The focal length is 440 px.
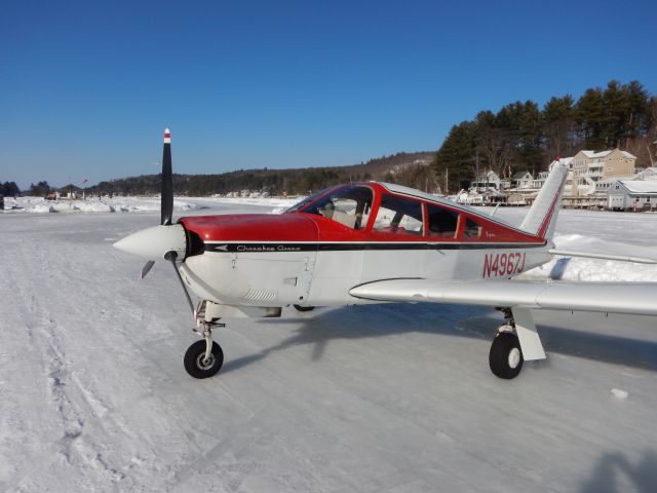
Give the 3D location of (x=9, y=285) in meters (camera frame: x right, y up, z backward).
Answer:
(-5.97, -0.72, -8.30)

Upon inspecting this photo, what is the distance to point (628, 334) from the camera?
5957 mm

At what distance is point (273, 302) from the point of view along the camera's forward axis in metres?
4.36

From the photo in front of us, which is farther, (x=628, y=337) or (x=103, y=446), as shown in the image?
(x=628, y=337)

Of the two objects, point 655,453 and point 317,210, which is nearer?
point 655,453

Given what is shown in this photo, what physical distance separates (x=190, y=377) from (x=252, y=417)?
1.07m

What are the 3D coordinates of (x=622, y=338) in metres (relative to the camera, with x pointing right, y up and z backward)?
(3.84, -1.20, -5.78)

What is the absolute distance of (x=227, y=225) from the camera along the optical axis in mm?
3967

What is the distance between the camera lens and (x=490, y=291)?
4.25 m

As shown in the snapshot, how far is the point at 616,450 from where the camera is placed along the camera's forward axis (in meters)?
3.22

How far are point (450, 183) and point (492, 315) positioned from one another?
6876 cm

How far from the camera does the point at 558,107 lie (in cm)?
7806

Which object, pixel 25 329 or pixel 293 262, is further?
pixel 25 329

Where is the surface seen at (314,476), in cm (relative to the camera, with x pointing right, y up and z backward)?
(-9, -148, -286)

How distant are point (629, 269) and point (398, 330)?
581cm

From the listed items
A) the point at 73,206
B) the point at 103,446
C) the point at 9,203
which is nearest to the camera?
the point at 103,446

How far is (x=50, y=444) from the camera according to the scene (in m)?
3.11

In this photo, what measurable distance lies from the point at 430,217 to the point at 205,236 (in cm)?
262

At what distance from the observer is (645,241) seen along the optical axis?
1511cm

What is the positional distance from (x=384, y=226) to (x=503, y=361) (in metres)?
1.82

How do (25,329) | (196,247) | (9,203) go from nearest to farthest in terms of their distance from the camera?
(196,247)
(25,329)
(9,203)

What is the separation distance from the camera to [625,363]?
4934mm

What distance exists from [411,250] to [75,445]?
3.53 m
